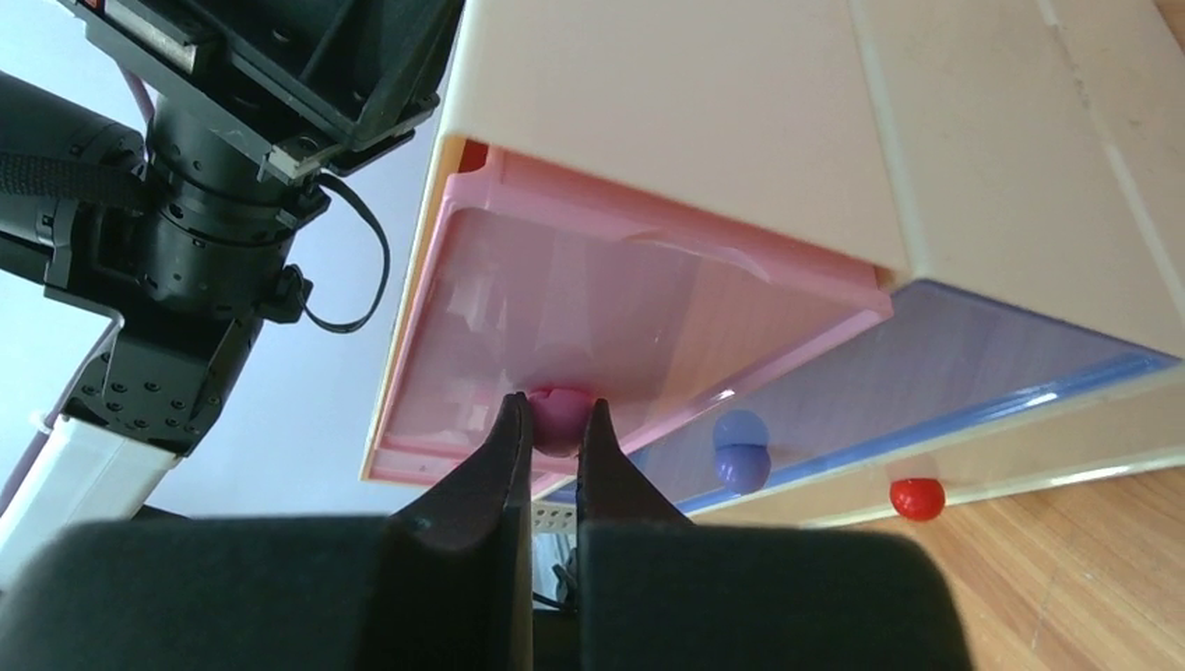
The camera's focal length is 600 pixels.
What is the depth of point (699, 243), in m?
0.08
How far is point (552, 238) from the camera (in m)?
0.09
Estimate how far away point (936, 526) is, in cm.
26.4
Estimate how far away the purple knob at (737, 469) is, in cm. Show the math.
True size ~ 1.6 cm
Opposite edges: (716, 469), (770, 469)
Size in pixels = 770 - 716 = 54 px
Depth = focal length * true size / size in pixels = 600 * 1.6 / 54 = 17.8 cm
